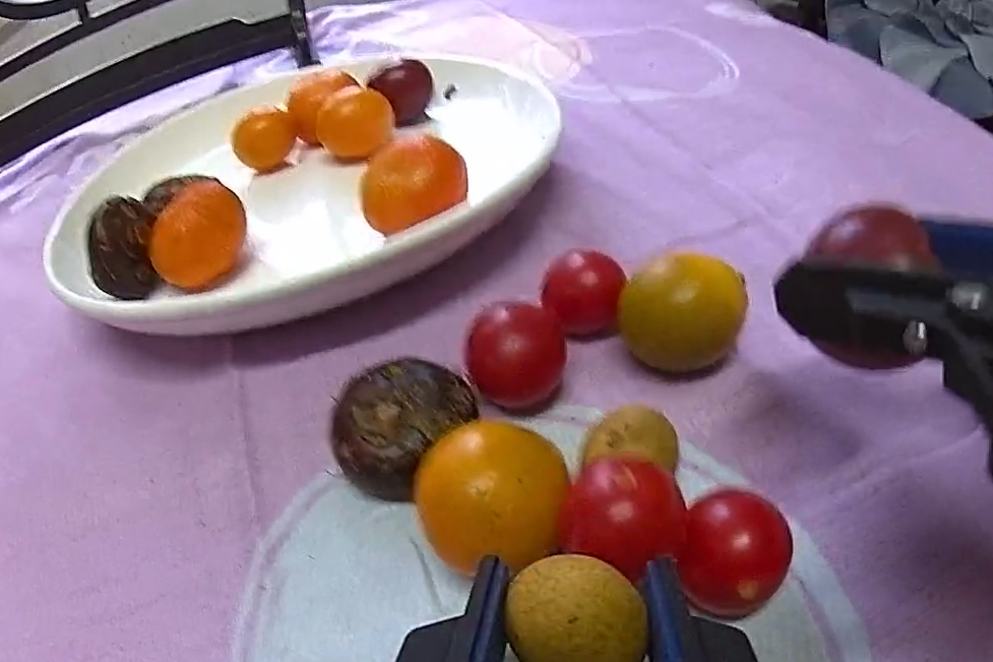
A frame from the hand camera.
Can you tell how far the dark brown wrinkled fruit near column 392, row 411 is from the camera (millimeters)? 162 mm
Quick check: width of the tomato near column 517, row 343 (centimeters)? 2.9 cm
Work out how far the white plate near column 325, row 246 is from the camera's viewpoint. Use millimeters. 237 mm
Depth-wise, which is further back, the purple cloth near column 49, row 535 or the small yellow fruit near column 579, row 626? the purple cloth
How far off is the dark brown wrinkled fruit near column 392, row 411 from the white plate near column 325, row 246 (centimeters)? 11.5 cm
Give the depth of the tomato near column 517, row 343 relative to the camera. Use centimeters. 17.5 cm
